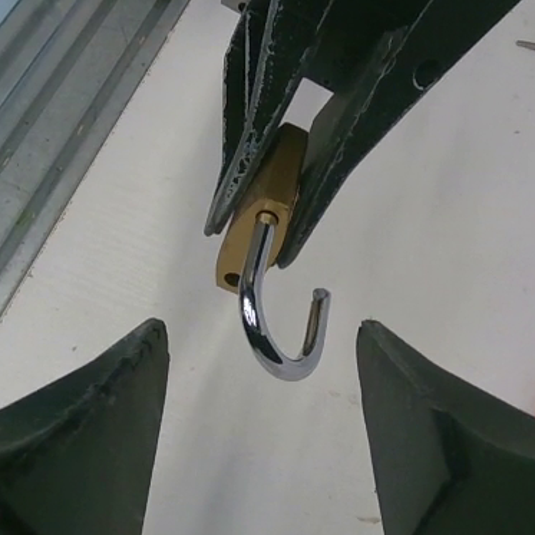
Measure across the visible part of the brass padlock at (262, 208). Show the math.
Physical span: about 1.6 cm
Opposite edges: (243, 200), (289, 220)
Span in the image = sqrt((289 - 243)^2 + (220 - 200)^2) = 50 px
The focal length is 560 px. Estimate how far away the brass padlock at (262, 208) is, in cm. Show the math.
Distance from the camera = focal length * physical span / span in the image = 560 * 1.6 / 50 = 17.9 cm
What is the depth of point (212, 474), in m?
0.30
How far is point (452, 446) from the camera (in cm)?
7.6
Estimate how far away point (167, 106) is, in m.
0.36
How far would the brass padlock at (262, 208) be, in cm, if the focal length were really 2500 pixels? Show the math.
Distance from the camera = focal length * physical span / span in the image = 2500 * 1.6 / 50 = 80.0 cm
